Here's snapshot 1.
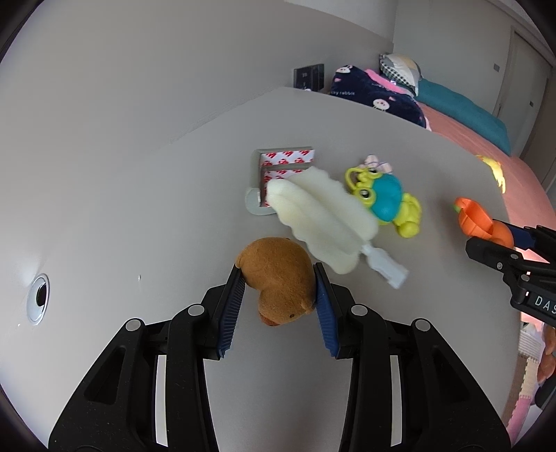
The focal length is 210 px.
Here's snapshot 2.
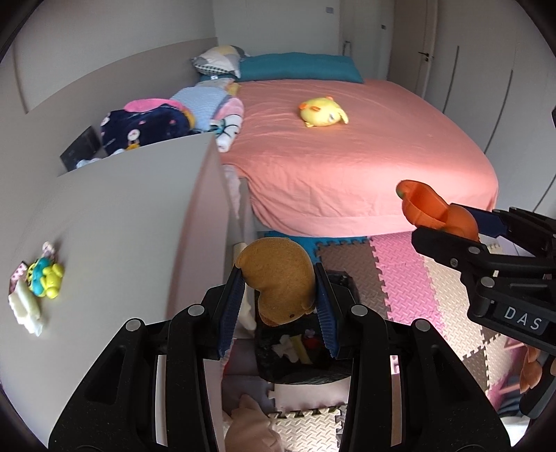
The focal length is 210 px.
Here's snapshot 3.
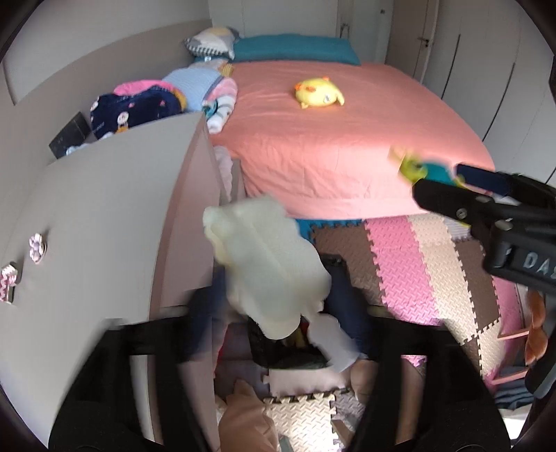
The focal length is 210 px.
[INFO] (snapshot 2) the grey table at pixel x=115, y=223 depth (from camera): 21.0 cm
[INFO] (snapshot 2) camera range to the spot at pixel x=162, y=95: 88.9 cm
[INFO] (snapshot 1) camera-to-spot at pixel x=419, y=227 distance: 16.9 cm
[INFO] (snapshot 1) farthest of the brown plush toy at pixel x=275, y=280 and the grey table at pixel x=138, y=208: The grey table
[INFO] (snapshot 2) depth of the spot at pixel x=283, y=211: 85.9 cm
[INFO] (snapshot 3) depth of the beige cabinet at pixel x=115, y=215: 18.3 cm
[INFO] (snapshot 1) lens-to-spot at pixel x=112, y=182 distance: 20.6 cm
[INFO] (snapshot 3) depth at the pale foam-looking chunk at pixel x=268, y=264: 11.0 cm
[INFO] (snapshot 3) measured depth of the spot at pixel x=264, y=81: 104.9 cm
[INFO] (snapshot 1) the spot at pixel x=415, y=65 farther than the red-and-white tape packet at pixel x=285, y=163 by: 102.7 cm
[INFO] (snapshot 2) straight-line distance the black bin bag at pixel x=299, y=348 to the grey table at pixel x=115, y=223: 76.1 cm
